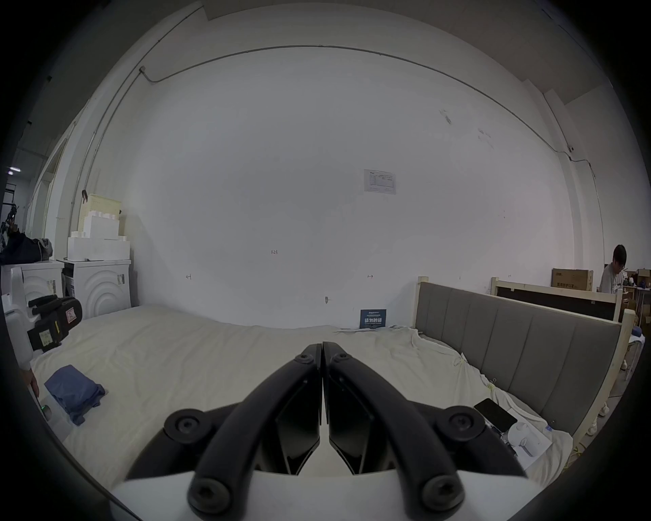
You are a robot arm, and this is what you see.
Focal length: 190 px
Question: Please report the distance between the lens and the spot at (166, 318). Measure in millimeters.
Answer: Roughly 904mm.

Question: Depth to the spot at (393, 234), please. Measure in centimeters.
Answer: Roughly 121.2cm.

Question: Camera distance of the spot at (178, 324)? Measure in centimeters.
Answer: Roughly 87.7cm.

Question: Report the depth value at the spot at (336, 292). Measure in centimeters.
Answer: Roughly 119.3cm.

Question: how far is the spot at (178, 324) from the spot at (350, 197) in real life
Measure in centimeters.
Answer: Roughly 133.2cm.

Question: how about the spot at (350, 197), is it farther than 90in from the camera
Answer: No.

